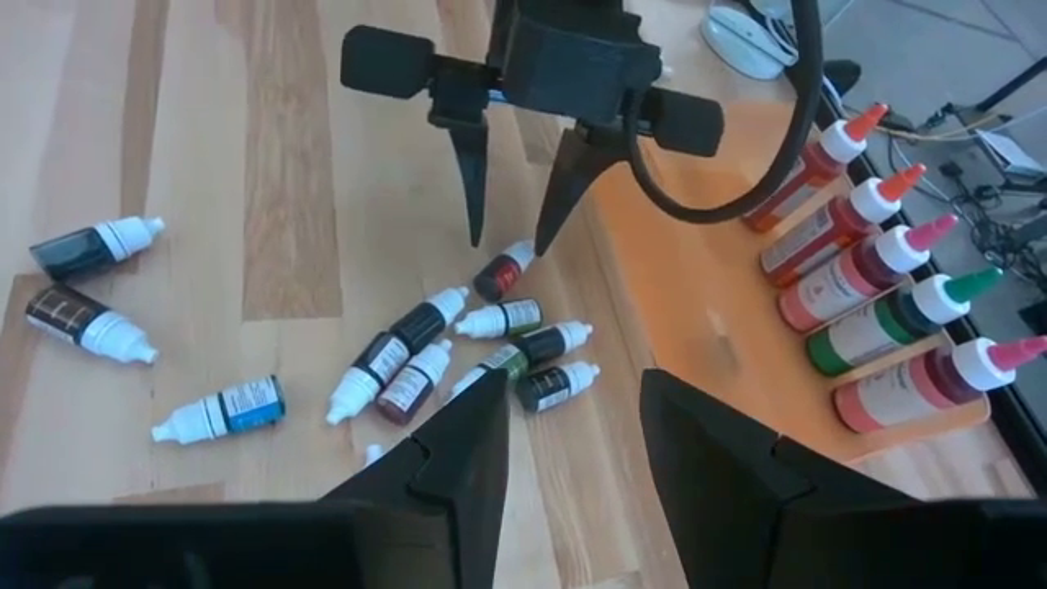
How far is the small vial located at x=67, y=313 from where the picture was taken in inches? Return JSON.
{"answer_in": 8.3}
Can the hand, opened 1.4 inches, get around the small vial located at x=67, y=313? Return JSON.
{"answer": true}
